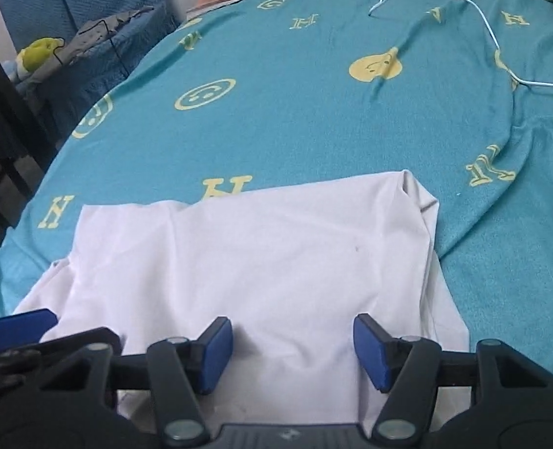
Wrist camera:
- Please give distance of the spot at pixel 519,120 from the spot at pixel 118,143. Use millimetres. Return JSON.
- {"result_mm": 443}
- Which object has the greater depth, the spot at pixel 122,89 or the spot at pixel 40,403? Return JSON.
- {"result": "spot at pixel 122,89"}
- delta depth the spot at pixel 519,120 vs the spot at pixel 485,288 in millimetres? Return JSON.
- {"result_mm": 94}
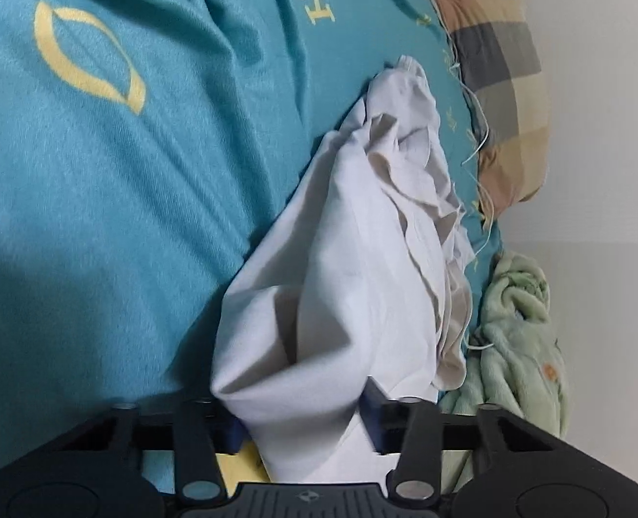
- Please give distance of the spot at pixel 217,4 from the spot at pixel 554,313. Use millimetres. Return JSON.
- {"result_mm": 1316}
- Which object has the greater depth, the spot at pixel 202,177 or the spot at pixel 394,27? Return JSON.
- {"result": "spot at pixel 394,27"}
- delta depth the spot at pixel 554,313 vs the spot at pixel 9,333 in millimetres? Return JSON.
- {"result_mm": 1003}
